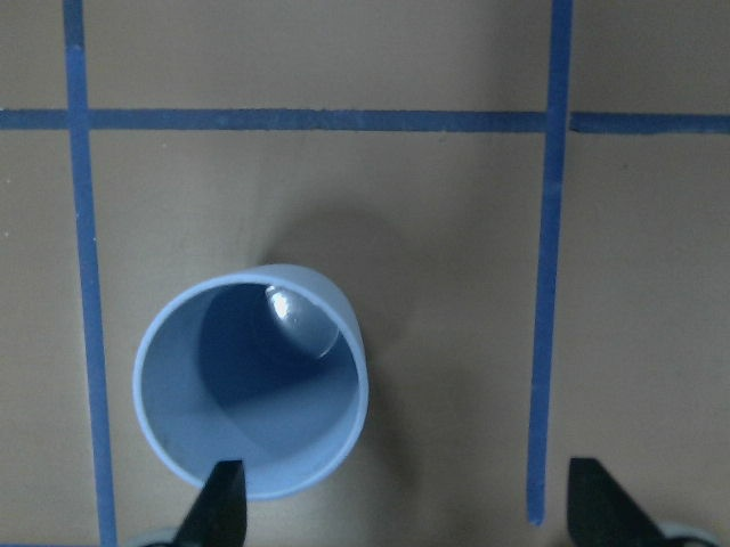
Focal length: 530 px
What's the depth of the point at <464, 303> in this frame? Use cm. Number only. 27.4
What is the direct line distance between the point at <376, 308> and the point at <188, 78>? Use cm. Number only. 14.8
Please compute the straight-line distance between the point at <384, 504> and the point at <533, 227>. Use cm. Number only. 17.0
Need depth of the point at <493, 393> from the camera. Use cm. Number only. 28.1
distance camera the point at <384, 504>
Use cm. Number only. 29.1
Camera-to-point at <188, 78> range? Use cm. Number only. 25.9
